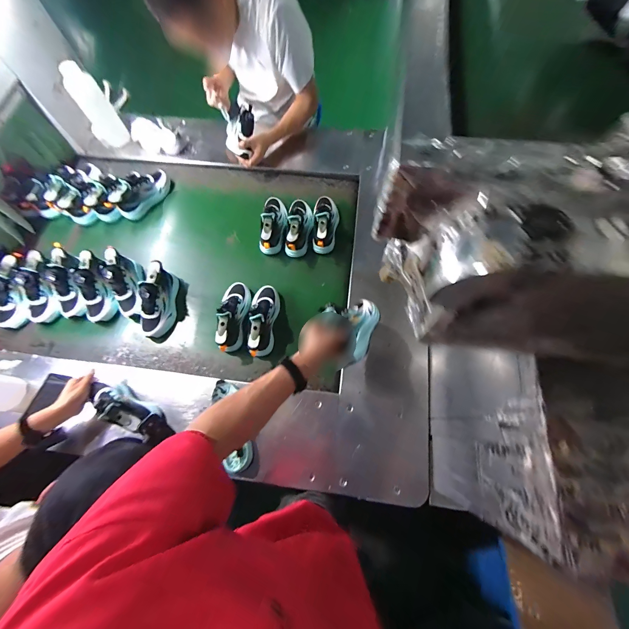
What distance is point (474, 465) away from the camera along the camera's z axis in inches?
20.55

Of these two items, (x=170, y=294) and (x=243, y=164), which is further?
(x=243, y=164)

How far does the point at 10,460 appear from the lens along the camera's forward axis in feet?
2.281

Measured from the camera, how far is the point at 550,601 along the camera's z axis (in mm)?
893

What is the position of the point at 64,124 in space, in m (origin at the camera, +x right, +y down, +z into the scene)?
(-0.899, -0.681, 1.030)

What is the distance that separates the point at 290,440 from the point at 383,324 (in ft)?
1.340

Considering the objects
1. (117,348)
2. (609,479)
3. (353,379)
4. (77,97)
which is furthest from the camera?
(77,97)

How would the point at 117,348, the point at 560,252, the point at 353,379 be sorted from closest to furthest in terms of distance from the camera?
the point at 560,252, the point at 353,379, the point at 117,348

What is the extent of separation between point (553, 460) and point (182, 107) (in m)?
2.251

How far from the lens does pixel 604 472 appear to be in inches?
13.85

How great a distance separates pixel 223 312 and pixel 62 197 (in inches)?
29.45

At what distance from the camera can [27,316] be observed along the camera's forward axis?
3.007 feet

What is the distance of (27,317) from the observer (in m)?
0.916

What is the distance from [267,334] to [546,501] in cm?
66.1

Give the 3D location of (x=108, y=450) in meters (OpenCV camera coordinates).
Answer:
(-0.377, 0.249, 0.524)

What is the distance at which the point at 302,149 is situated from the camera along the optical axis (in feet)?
3.745

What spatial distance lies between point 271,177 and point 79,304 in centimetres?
77.2

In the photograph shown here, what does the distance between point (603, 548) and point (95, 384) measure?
102.9 cm

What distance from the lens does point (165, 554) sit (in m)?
0.186

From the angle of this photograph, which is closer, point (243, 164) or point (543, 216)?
point (543, 216)

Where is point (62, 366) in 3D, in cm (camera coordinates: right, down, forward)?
(-80.2, 16.4, 91.1)

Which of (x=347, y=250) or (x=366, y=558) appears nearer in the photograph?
(x=347, y=250)

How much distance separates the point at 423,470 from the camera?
28.24 inches
